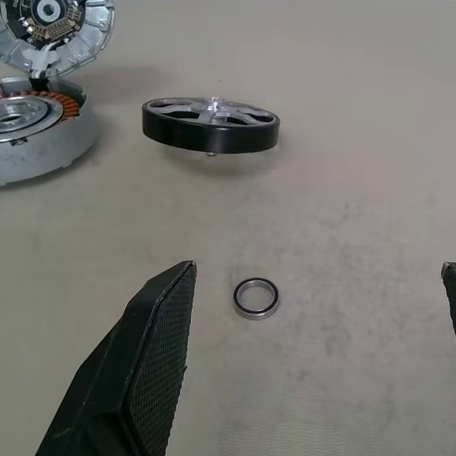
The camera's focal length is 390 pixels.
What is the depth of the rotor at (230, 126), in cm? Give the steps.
True size: about 7.5 cm
Edges: (142, 126), (278, 126)
Size in the image = 278 - 142 = 136 px
Distance = focal length * true size / size in the image = 390 * 7.5 / 136 = 21.5 cm
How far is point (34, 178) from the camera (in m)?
0.216
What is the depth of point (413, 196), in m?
0.206
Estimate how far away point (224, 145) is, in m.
0.201
